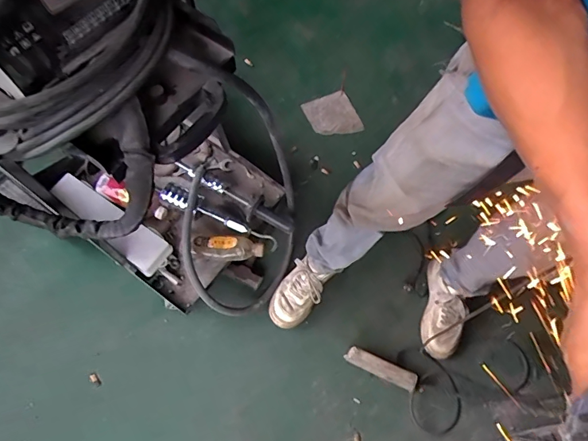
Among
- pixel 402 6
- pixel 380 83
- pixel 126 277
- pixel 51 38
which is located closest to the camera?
pixel 51 38

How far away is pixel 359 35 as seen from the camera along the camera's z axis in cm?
151.9

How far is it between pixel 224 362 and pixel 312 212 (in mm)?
501

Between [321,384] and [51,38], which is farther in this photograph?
[321,384]

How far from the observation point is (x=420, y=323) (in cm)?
114.7

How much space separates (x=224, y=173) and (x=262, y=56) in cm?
50.8

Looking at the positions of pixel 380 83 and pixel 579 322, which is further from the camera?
pixel 380 83

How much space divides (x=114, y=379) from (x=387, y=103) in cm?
113.7

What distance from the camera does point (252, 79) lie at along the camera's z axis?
4.620ft

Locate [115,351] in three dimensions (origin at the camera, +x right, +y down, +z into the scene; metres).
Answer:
(-0.466, 0.343, 1.117)

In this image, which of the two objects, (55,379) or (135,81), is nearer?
(135,81)

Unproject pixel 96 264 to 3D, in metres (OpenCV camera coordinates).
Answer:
(-0.557, 0.124, 1.202)

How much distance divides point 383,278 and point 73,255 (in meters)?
0.880

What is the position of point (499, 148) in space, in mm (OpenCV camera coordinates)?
(246, -86, 512)

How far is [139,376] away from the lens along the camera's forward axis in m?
1.082

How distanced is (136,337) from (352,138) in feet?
2.850

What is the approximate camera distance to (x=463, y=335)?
112.8cm

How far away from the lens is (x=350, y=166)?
135.0 cm

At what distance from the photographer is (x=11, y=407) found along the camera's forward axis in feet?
3.548

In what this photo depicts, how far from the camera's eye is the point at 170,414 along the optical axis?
1.059 meters

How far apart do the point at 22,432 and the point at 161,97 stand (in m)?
0.967

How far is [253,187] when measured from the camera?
1170mm

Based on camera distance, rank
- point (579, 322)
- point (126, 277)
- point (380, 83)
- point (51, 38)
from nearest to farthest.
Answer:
1. point (579, 322)
2. point (51, 38)
3. point (126, 277)
4. point (380, 83)
